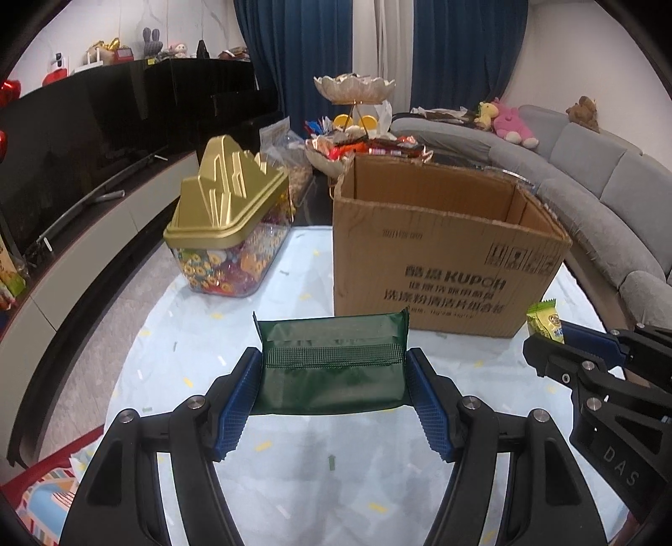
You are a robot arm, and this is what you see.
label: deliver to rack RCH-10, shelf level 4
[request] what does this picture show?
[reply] black gripper arms are holding a green packet over a cloth-covered table in a living room, with a cardboard box and a candy container behind it.
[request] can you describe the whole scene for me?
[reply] it's a living room with a grey curved sofa on the right, a black tv on a low cabinet on the left and blue curtains at the back. in the middle is a table with a pale cloth, holding an open cardboard box, a gold-lidded container and a tiered stand full of snacks. a gripper is holding a green packet in front, and another one on the right has a small yellow-green packet.
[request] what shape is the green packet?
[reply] it's roughly rectangular, like a flat little pillow.
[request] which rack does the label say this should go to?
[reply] rack RCH-10
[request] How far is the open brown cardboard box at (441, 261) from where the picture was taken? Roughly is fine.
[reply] ~8 inches
